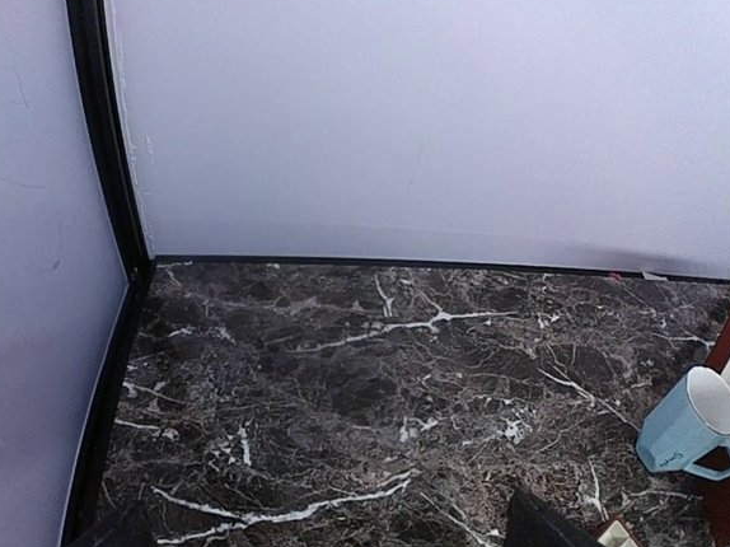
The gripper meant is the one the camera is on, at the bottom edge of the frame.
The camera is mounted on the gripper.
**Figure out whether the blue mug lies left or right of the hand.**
right

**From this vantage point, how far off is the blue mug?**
about 32.6 cm

